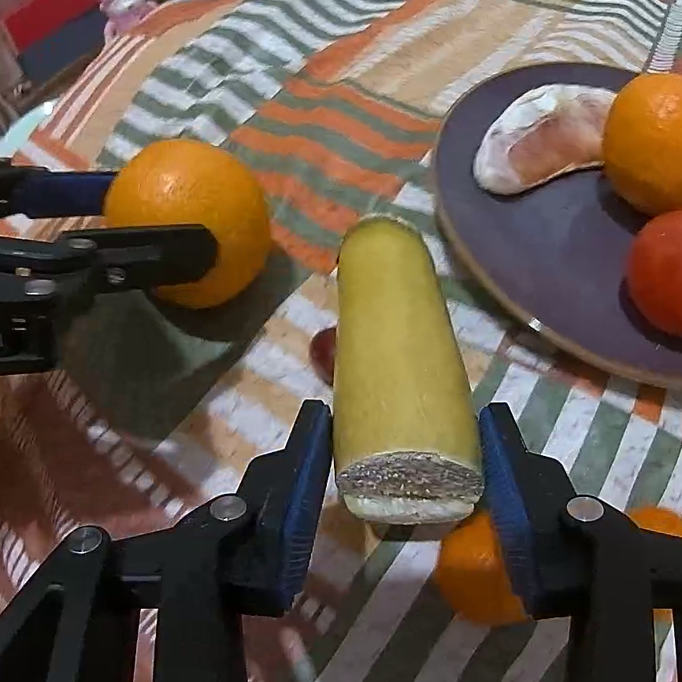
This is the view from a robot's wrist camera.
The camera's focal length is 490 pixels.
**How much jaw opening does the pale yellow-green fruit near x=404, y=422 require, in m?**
0.032 meters

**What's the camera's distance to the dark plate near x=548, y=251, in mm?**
193 millimeters

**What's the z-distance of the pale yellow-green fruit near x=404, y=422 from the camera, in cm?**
10.0 centimeters

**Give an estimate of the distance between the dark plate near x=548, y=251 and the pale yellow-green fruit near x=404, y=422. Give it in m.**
0.120 meters

